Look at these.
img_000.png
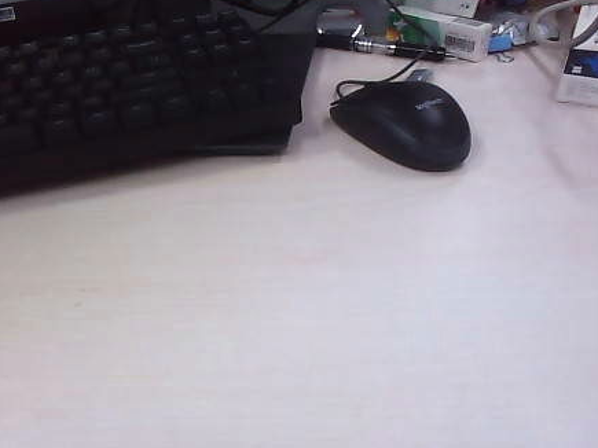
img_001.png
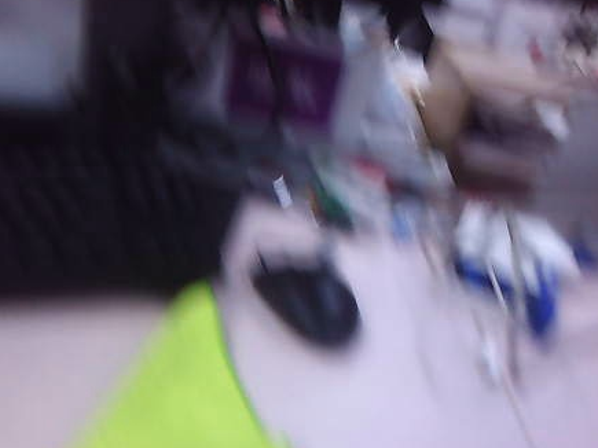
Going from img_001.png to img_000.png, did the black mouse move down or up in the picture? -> up
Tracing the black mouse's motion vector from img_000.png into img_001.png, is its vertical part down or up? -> down
